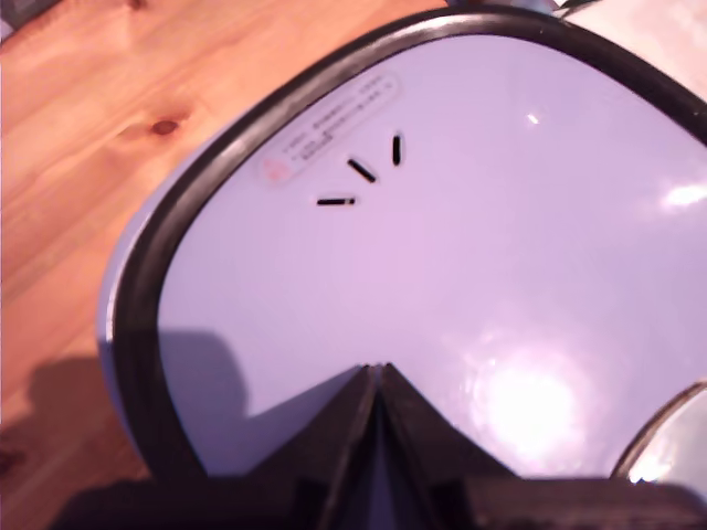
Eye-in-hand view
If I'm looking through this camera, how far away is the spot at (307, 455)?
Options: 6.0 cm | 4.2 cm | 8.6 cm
8.6 cm
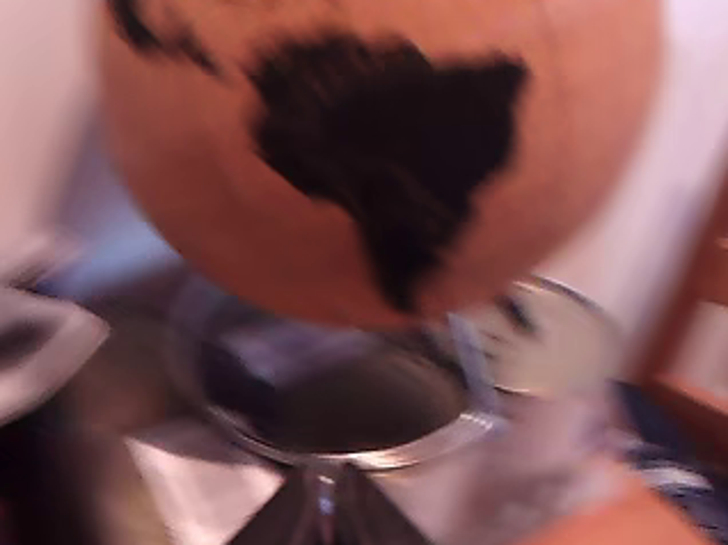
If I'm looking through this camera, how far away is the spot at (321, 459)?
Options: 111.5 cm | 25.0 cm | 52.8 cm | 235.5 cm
52.8 cm
